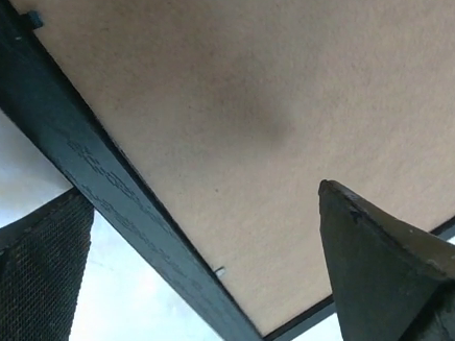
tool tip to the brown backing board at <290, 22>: 6.1 cm
